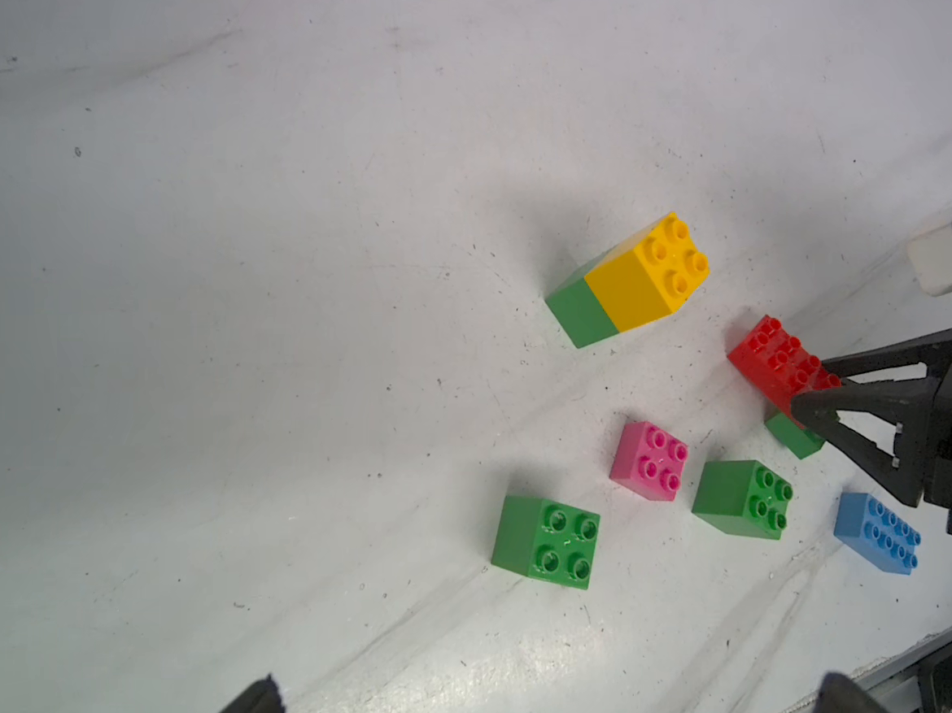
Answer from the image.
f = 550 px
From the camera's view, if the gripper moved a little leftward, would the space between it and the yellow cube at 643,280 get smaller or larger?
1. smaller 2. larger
2.
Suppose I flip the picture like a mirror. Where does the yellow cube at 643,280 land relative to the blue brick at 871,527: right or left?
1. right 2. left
1.
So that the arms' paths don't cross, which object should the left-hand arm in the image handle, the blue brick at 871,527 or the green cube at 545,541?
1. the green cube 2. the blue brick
1.
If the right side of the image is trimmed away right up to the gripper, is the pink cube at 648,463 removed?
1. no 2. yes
2.
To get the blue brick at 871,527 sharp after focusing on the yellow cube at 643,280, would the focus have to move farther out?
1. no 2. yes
2.
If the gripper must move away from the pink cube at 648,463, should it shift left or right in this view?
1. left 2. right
1.
